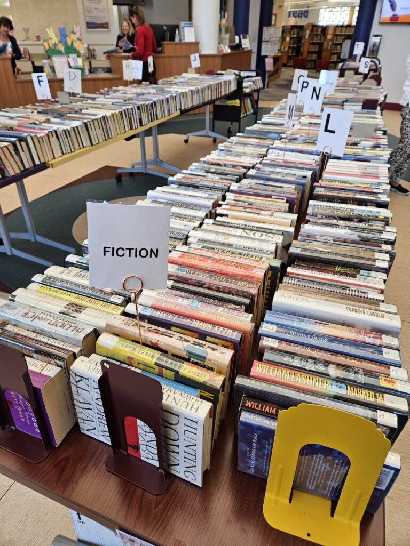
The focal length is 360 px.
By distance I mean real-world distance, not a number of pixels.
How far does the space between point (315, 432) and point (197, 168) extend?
1554mm

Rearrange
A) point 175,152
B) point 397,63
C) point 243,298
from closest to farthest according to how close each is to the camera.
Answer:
point 243,298
point 175,152
point 397,63

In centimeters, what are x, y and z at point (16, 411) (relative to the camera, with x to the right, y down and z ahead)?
(-44, 32, 85)

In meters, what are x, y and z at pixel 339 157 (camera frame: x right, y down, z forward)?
(0.84, -0.73, 2.27)

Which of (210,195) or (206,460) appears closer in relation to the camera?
(206,460)

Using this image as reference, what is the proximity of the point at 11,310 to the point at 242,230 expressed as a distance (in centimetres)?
82

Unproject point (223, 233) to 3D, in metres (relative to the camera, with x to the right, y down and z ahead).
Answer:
(0.07, -0.15, 1.36)

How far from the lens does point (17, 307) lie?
0.99 m

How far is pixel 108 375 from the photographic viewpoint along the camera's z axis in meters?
0.73

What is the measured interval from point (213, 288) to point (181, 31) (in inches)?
326

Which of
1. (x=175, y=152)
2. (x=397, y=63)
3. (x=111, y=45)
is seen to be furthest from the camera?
(x=111, y=45)

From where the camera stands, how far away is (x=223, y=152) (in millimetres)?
2178

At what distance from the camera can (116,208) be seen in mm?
783

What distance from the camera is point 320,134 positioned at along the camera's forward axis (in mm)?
2035

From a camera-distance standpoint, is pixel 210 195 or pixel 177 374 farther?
pixel 210 195

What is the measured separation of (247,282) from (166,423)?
494 millimetres

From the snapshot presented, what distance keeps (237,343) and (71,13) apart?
11.6 meters

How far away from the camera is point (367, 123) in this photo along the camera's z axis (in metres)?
2.64

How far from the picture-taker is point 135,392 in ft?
2.36

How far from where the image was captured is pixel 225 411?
3.06 feet

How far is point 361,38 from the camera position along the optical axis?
28.7 feet

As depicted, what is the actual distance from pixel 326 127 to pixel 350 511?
6.11 ft

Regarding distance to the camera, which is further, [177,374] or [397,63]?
[397,63]
